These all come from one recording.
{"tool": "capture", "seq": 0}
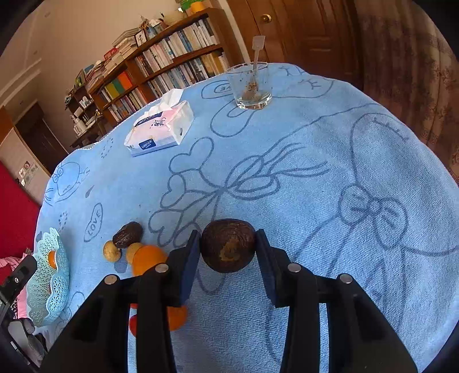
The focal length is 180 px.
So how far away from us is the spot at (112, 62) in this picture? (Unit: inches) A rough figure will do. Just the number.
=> 39
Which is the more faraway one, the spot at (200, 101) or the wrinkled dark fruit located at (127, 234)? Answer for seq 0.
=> spot at (200, 101)
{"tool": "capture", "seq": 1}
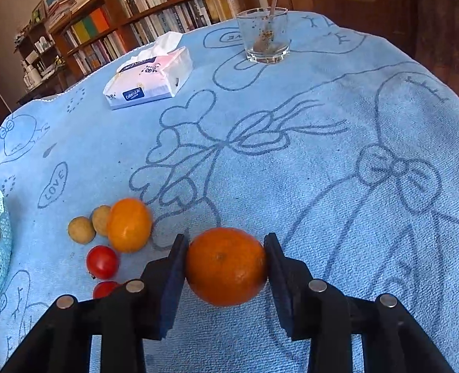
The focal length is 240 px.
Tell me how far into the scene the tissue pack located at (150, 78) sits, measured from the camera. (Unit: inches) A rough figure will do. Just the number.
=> 12
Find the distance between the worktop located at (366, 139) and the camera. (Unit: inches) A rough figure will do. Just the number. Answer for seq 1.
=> 7
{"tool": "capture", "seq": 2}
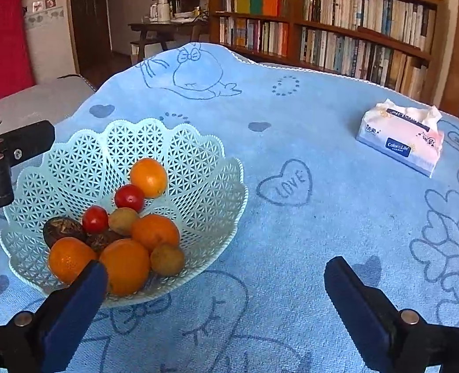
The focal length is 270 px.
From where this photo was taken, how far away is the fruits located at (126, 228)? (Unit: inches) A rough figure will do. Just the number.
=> 8
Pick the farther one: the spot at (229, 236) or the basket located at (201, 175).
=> basket located at (201, 175)
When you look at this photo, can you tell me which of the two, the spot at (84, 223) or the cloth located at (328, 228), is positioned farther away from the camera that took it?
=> cloth located at (328, 228)
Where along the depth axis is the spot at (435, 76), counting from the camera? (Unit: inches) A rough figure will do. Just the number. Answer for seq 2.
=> 36
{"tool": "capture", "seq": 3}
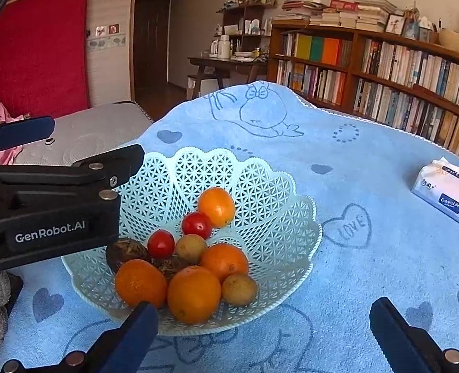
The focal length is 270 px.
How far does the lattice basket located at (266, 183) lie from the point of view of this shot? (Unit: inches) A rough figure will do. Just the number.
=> 11
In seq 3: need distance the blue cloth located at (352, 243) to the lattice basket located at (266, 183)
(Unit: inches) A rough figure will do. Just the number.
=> 4
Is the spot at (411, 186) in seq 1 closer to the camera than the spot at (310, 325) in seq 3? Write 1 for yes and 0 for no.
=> 1
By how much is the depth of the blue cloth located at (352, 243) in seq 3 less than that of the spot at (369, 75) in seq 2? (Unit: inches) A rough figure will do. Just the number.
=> 36
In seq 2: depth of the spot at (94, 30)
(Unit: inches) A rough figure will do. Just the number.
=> 172
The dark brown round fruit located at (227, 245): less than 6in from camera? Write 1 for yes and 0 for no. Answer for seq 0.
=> 1
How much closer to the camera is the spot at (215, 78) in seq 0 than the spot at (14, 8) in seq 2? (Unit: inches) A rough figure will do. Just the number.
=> 55
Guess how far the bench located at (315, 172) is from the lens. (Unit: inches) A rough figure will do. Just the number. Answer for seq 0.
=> 7
